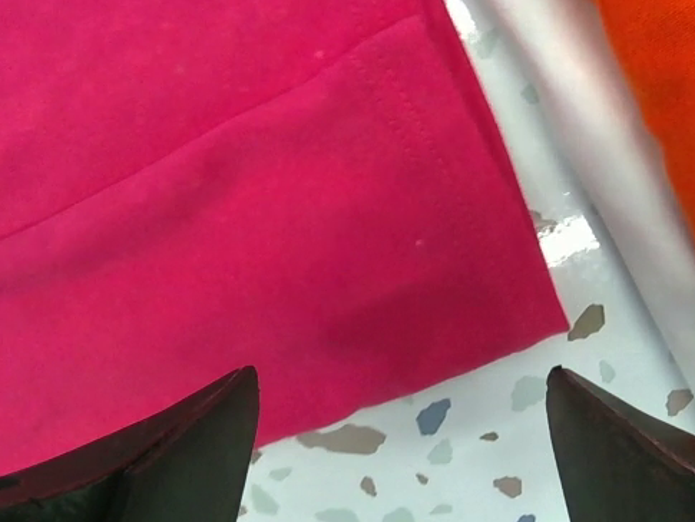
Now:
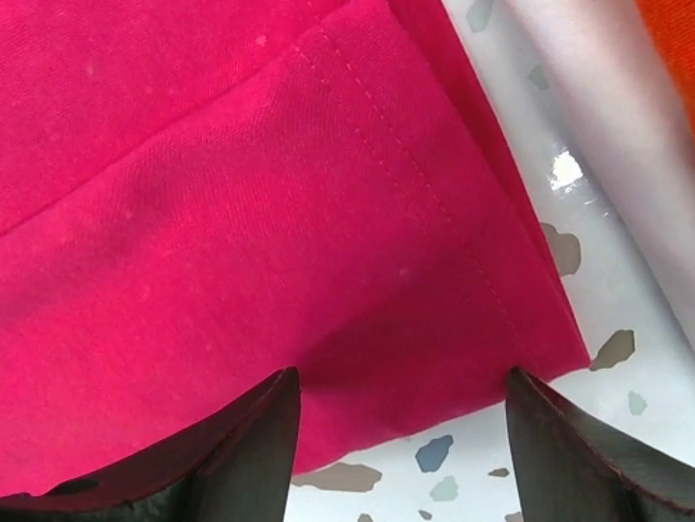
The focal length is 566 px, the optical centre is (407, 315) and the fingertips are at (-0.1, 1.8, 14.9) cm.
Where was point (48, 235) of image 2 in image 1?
[127, 197]
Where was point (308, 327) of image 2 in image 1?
[335, 291]
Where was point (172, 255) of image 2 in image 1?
[227, 222]
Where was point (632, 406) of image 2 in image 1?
[603, 374]
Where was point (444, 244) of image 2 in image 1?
[452, 223]
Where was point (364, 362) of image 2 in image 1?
[380, 324]
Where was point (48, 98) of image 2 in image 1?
[142, 89]
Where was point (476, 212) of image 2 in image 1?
[479, 198]
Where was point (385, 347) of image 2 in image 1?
[399, 311]
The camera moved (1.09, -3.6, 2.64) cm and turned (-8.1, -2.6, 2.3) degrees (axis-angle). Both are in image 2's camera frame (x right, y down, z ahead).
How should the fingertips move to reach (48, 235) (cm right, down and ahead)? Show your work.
Same point in image 1: (127, 197)
Lens distortion: small
Corrected for the turn = (127, 197) rotated by (8.1, 2.6, -2.3) degrees = (142, 125)
Disparity in y = 125 - 235 = -110 px
Pixels from centre = 125 - 315 = -190 px
Depth = (focal length * move down - pixels from centre * move ahead) / disparity = (566 * (-3.6) - (-190) * 2.64) / (-110) = (-2037.6 - (-501.6)) / (-110) = -1536 / (-110) = 14.0 cm
Right of the camera = (x - centre x) * depth / focal length = (48 - 407) * 14.0 / 566 = -8.9 cm
Down from the camera = (y - centre y) * depth / focal length = (235 - 315) * 14.0 / 566 = -2.0 cm
Offset = (right, down, depth) - fingertips = (-8.9, -2.0, 14.0) - (-0.1, 1.8, 14.9) = (-8.8, -3.8, -0.9) cm
Between the fingers? no
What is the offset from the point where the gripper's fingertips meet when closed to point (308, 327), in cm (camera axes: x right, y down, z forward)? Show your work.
Same point in image 1: (335, 291)
Lens distortion: small
Corrected for the turn = (335, 291) rotated by (8.1, 2.6, -2.3) degrees = (358, 213)
Disparity in y = 213 - 327 = -114 px
Pixels from centre = 213 - 315 = -102 px
Depth = (focal length * move down - pixels from centre * move ahead) / disparity = (566 * (-3.6) - (-102) * 2.64) / (-114) = (-2037.6 - (-269.28)) / (-114) = -1768.32 / (-114) = 15.5 cm
Right of the camera = (x - centre x) * depth / focal length = (308 - 407) * 15.5 / 566 = -2.7 cm
Down from the camera = (y - centre y) * depth / focal length = (327 - 315) * 15.5 / 566 = 0.3 cm
Offset = (right, down, depth) - fingertips = (-2.7, 0.3, 15.5) - (-0.1, 1.8, 14.9) = (-2.6, -1.5, 0.6) cm
Between the fingers? maybe
